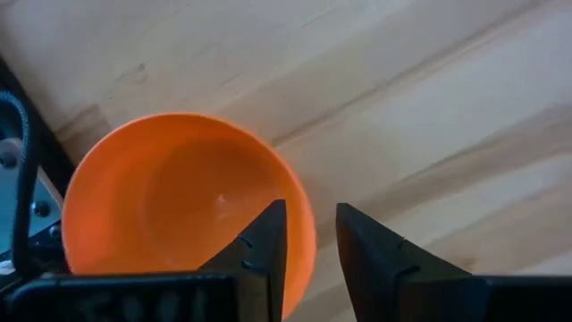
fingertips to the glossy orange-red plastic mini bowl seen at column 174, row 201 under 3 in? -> No
